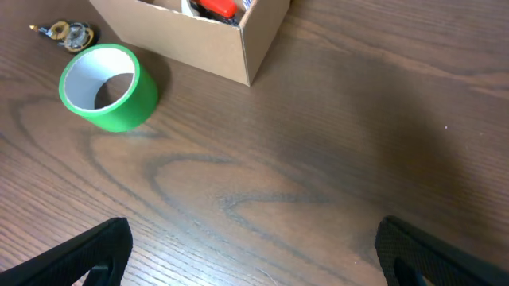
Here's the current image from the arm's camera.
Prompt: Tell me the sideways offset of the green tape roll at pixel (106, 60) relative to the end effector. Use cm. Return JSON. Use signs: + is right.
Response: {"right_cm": -17.4}

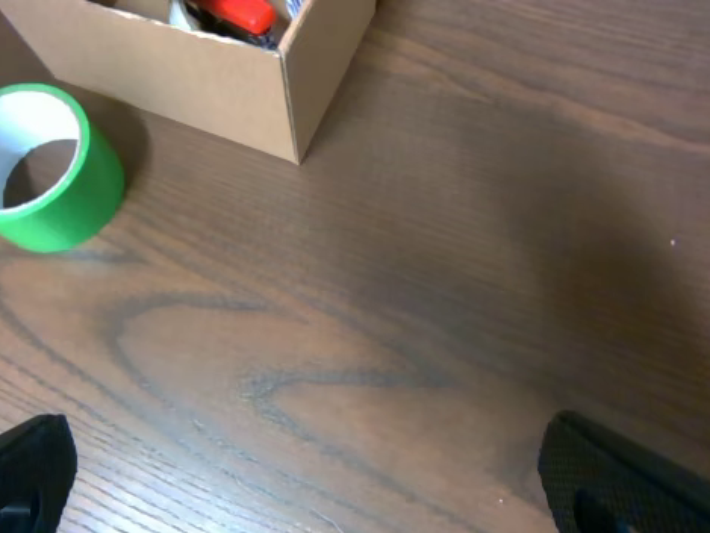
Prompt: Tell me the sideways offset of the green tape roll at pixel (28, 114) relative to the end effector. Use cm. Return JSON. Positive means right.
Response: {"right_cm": -17.3}

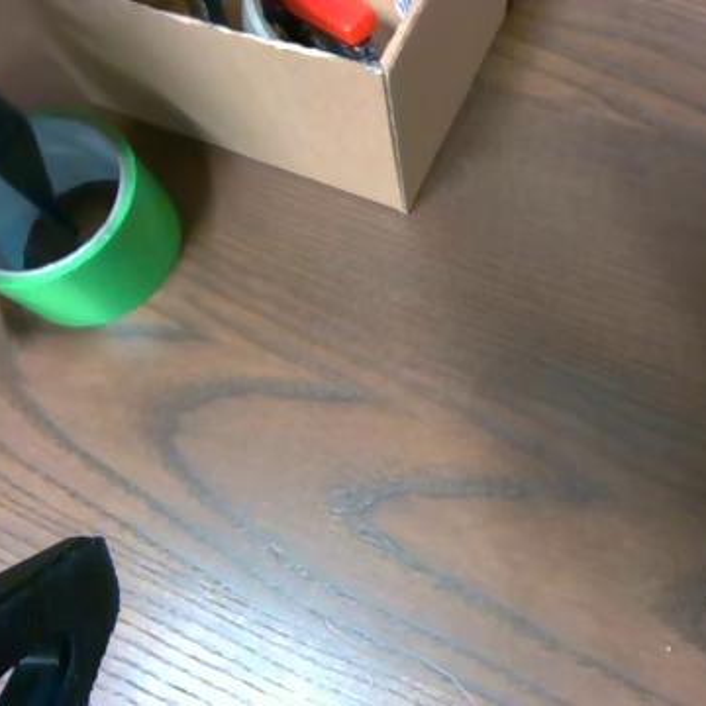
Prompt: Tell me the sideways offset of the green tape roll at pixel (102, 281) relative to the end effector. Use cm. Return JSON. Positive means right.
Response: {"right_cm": -13.8}

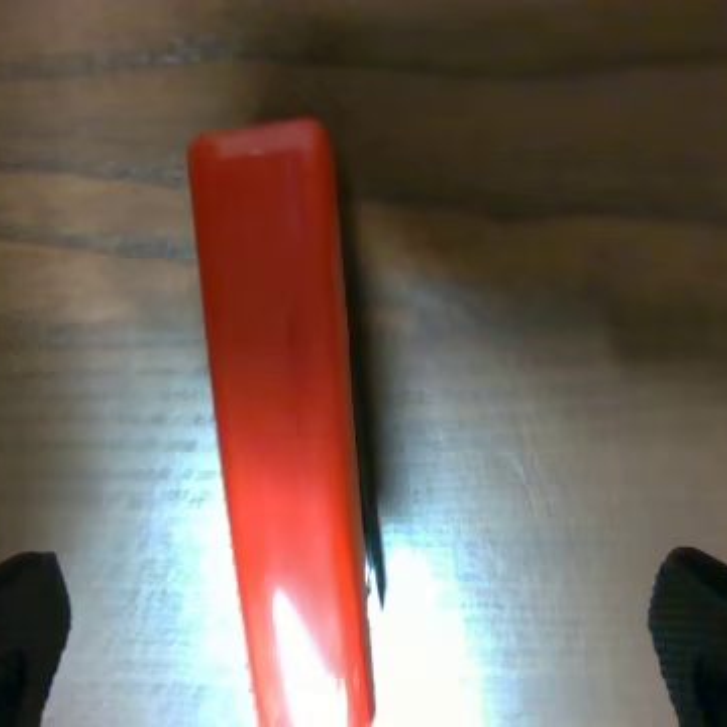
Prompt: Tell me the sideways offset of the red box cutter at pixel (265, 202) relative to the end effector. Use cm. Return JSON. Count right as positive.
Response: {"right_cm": -1.4}

